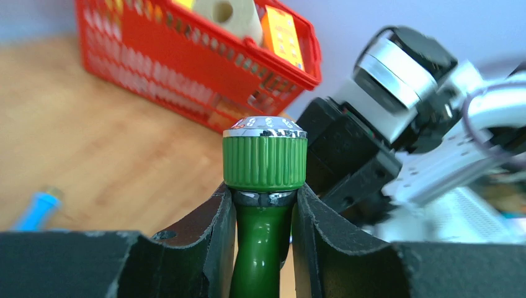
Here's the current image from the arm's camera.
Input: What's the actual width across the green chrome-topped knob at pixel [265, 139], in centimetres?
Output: Somewhere near 3.6 centimetres.
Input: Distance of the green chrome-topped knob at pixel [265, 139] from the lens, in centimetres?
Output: It's about 10.7 centimetres away.
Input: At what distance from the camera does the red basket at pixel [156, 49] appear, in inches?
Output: 18.6 inches, roughly.
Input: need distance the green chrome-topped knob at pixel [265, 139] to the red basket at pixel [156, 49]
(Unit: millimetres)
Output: approx 451 millimetres
